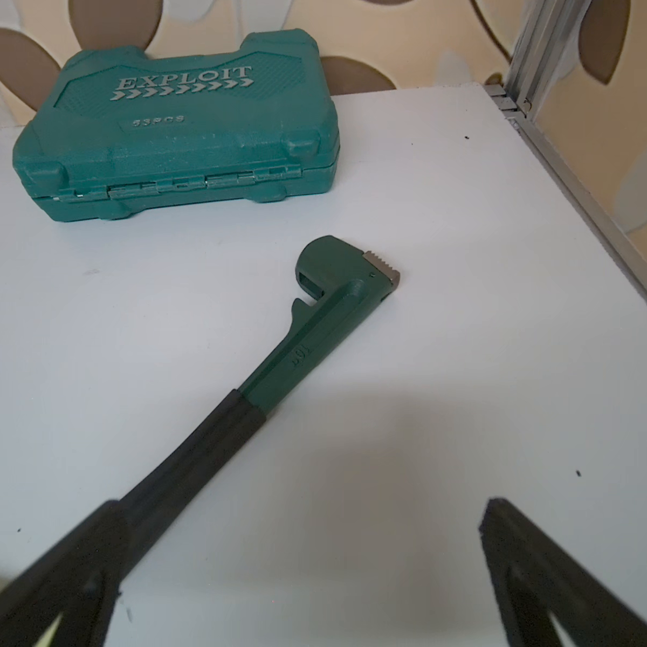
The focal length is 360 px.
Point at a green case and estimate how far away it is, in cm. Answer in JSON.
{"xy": [178, 128], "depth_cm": 27.3}
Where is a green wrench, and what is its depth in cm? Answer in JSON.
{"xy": [312, 336], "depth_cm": 22.1}
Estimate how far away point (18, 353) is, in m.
0.23
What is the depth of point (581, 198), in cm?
31.7
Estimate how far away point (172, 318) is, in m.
0.24
